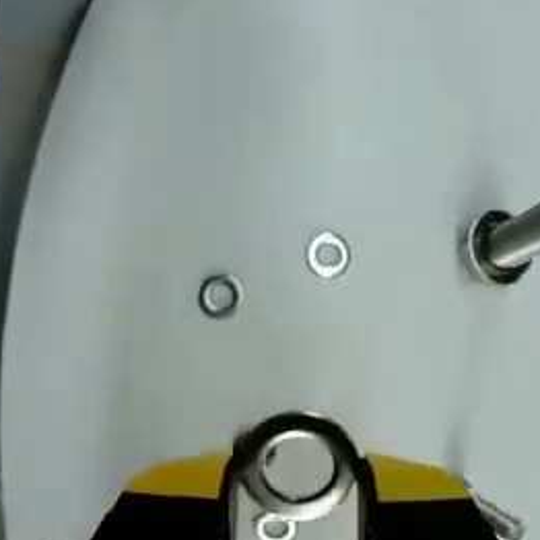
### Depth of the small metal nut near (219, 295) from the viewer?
Roughly 7.5 inches from the viewpoint.

